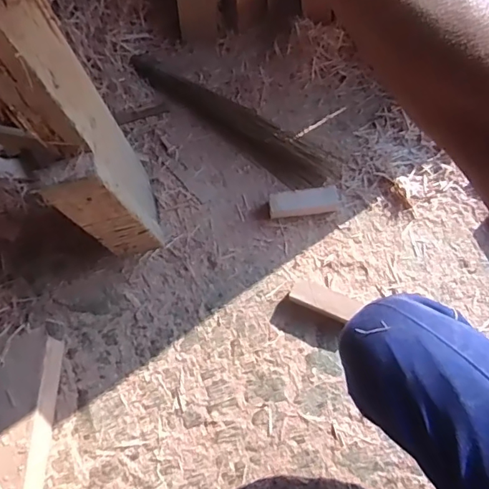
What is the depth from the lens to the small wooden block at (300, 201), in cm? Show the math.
Edges: (269, 207), (339, 197)
Physical span parallel to the image plane ≈ 12.1 cm
Span in the image = sqrt((339 - 269)^2 + (207 - 197)^2) = 71 px
Focal length ≈ 500 px
Distance = focal length * physical span / span in the image = 500 * 12.1 / 71 = 85.2 cm
